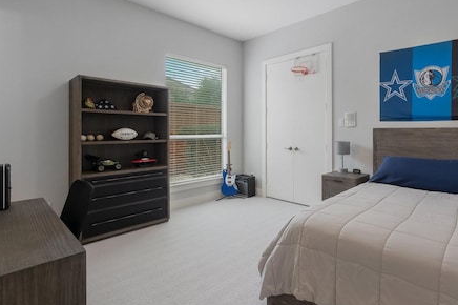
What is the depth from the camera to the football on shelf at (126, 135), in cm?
312.9
